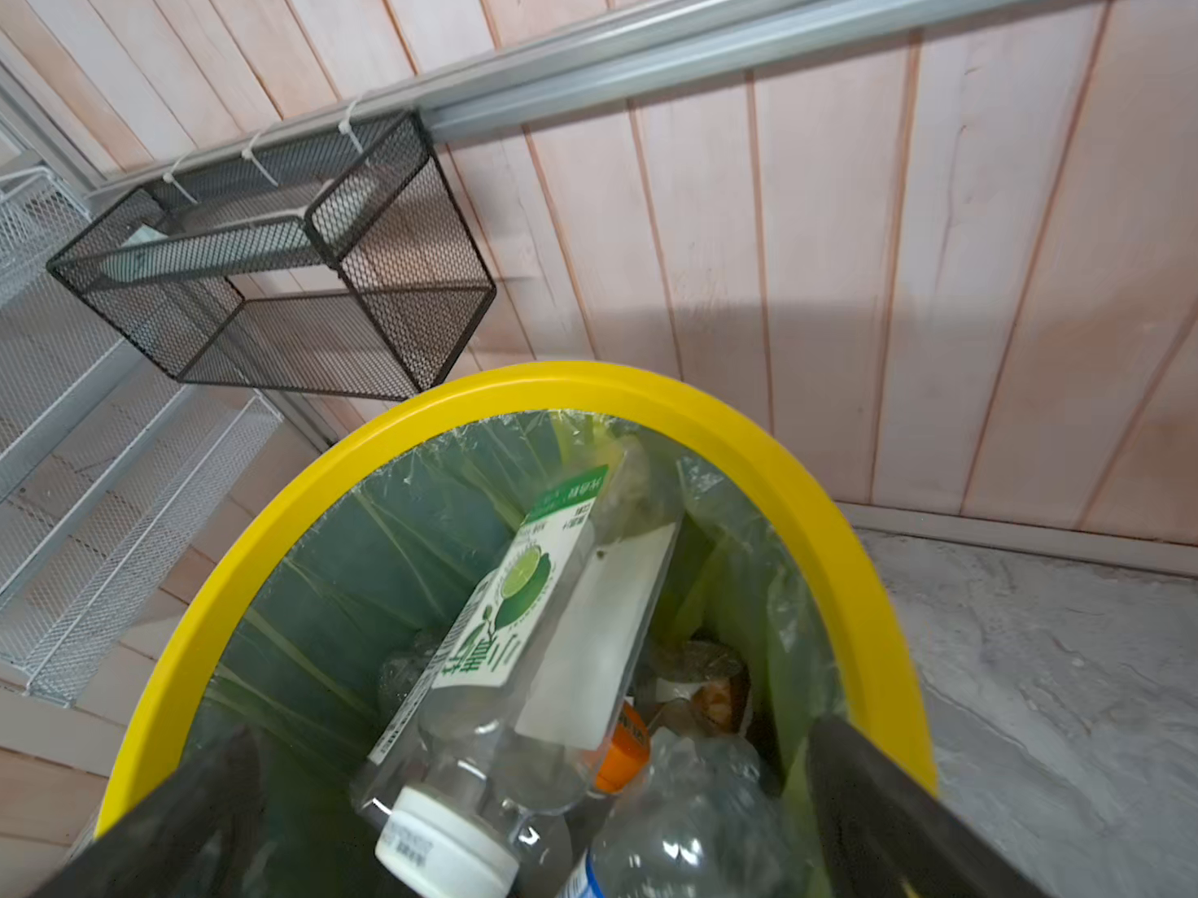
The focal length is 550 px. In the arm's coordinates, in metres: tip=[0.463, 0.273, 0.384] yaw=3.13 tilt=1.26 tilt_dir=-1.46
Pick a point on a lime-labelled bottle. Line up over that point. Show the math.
Lime-labelled bottle: at (508, 658)
Going straight down, the gripper lands at: (654, 853)
Offset right in the image ≈ -0.044 m
Offset up in the image ≈ 0.058 m
Image right, in the arm's axes = (cos(yaw), sin(yaw)) = (cos(3.13), sin(3.13)) = (-1.000, 0.012)
Image up, in the arm's axes = (-sin(yaw), cos(yaw)) = (-0.012, -1.000)
Move = offset right × image right + offset up × image up = -0.044 × (-1.000, 0.012) + 0.058 × (-0.012, -1.000) = (0.043, -0.059) m
New position = tip + move = (0.463, 0.273) + (0.043, -0.059) = (0.506, 0.214) m
Length of the move = √(0.043² + (-0.059)²) = 0.073 m
Lined up to begin with (within 0.02 m)? 0.073 ≥ 0.02, so no
